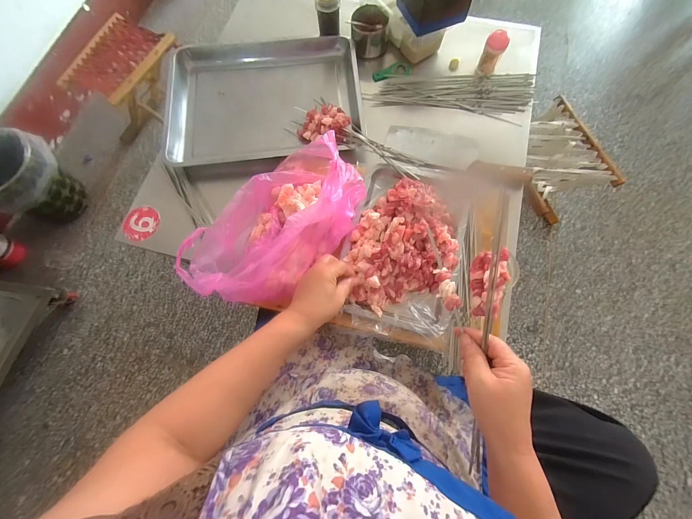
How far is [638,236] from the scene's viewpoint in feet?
3.39

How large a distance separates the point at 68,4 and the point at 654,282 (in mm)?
2419

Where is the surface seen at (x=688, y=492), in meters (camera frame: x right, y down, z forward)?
(0.965, 0.657, 0.820)

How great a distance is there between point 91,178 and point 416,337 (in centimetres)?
141.1

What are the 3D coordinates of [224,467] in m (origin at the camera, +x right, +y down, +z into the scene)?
(-0.084, 0.143, 0.200)

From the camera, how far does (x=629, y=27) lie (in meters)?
1.34

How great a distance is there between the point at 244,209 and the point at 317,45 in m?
0.51

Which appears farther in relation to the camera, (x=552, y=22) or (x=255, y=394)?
(x=552, y=22)

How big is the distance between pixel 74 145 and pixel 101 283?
2.071 ft

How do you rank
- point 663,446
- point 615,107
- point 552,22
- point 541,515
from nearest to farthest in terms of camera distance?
point 541,515 → point 663,446 → point 615,107 → point 552,22

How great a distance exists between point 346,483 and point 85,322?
1.21 metres

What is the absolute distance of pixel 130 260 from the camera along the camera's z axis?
1.06 metres

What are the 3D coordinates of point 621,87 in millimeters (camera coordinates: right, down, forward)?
(1164, -726, 1231)

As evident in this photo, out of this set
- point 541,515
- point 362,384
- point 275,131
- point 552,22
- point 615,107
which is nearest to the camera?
point 541,515

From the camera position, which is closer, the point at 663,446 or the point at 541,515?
the point at 541,515

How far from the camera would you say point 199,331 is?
3.237 feet

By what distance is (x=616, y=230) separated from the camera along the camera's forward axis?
104.1 cm

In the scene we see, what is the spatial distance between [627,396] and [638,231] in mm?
571

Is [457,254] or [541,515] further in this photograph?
[457,254]

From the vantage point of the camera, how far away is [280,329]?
1.271 ft

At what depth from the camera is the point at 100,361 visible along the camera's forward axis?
3.171 feet

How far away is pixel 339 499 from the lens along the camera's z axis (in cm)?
18.7

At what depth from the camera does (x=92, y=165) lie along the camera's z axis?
1.19 m
